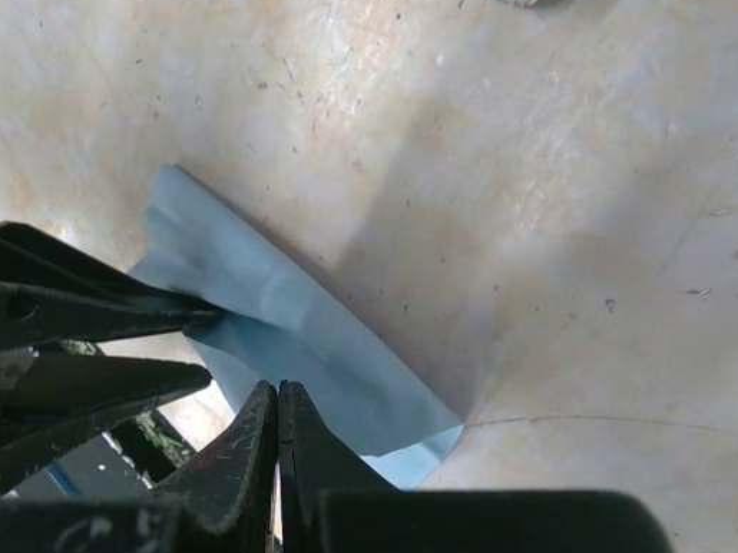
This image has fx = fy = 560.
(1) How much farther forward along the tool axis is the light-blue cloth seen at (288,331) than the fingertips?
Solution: Still 0.035m.
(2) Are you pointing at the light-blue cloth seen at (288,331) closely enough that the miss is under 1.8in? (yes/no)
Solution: yes
